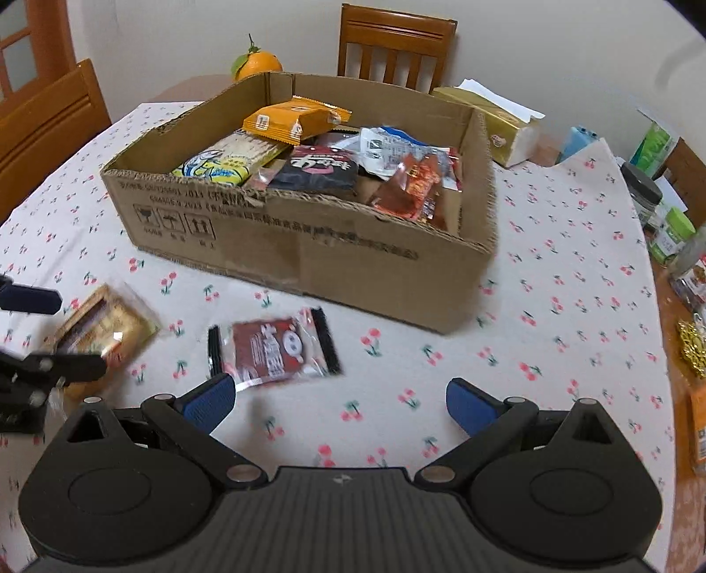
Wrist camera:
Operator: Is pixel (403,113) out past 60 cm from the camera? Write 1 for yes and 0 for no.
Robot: 0
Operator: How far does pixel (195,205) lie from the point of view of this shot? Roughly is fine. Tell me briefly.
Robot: Pixel (195,205) sits about 17 cm away.
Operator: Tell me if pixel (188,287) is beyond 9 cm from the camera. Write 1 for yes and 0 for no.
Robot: 1
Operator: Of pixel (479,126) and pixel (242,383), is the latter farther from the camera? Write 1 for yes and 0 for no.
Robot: 0
